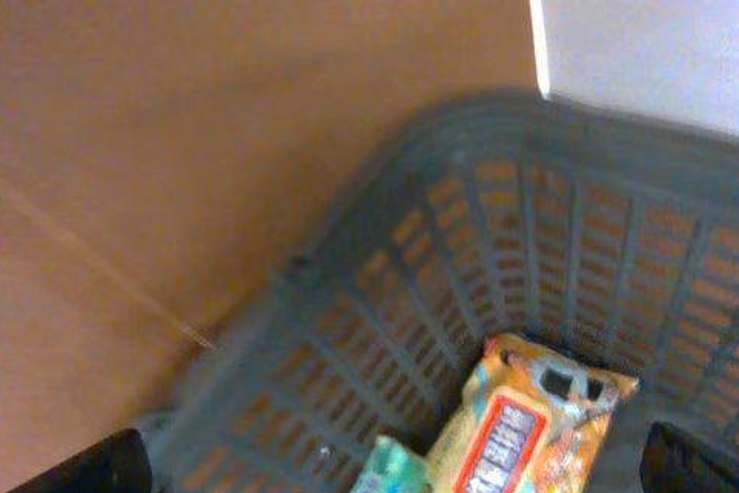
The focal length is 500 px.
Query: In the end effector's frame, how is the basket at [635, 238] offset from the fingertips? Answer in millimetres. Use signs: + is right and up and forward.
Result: [+135, -33, +195]
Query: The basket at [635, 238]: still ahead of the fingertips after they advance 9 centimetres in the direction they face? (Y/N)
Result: Y.
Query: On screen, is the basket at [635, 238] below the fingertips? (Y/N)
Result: N.
